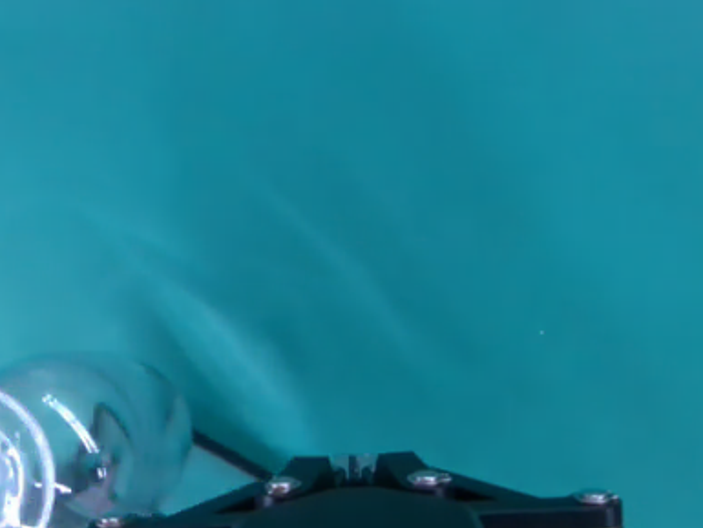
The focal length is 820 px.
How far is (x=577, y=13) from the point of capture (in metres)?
0.410

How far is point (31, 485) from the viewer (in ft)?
0.867

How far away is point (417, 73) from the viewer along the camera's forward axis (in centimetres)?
41.6

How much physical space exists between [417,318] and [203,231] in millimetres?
119

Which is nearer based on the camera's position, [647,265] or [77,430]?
[77,430]

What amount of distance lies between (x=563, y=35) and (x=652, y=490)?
0.784 ft

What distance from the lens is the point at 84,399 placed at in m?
0.330

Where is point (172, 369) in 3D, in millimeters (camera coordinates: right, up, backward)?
(-93, -55, -433)

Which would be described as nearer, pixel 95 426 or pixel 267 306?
pixel 95 426

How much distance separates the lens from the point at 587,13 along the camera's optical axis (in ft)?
1.346

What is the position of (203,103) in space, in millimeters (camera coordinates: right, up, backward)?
(-75, 82, -421)

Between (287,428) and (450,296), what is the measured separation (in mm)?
109

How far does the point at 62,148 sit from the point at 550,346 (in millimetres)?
271

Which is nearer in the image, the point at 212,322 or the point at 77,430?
the point at 77,430

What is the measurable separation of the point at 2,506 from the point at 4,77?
0.245 m

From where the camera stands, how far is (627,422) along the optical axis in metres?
0.429

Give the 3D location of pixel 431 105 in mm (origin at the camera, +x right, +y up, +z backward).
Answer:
(41, 81, -417)

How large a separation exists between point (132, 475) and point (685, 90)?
1.044ft

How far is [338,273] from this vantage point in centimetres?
42.6

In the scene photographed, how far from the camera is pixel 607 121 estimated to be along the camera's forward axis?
16.33 inches

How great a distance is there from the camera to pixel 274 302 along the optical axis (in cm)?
42.8
